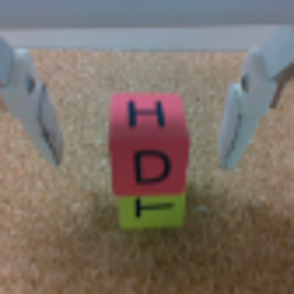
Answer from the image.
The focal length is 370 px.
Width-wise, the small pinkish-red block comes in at 0.032 meters.
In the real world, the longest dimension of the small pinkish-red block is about 0.046 meters.
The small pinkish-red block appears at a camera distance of 0.154 meters.
